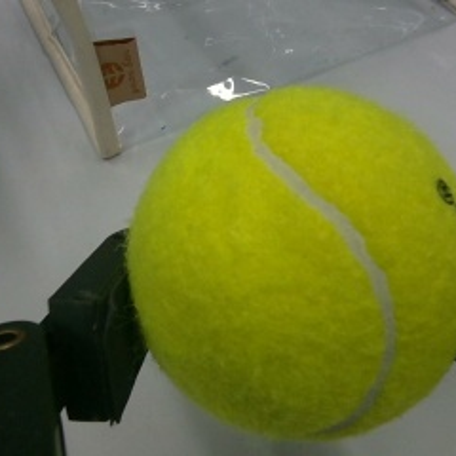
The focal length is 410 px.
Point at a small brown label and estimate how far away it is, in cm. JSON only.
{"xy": [118, 52], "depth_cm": 17.0}
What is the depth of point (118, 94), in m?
0.187
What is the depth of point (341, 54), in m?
0.250
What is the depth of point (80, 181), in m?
0.203
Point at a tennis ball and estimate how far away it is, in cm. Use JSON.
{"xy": [304, 268], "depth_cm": 5.4}
